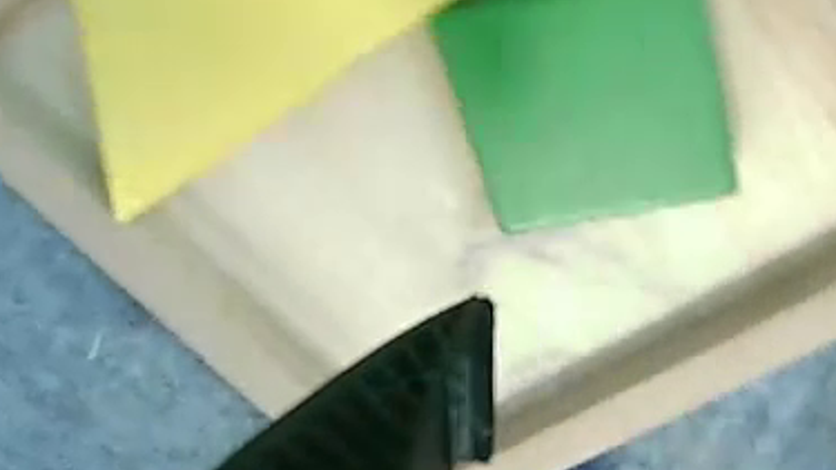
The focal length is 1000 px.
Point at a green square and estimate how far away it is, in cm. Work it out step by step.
Location: (585, 74)
Edges: (466, 121), (716, 66)
Apparent span = sqrt((716 - 466)^2 + (121 - 66)^2) = 256 px
True span: about 3.4 cm
Distance = focal length * true span / apparent span = 1000 * 3.4 / 256 = 13.3 cm
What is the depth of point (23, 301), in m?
0.172
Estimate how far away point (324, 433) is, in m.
0.096
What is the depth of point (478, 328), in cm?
11.4
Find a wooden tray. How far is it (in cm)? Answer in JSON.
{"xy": [346, 226], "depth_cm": 15.7}
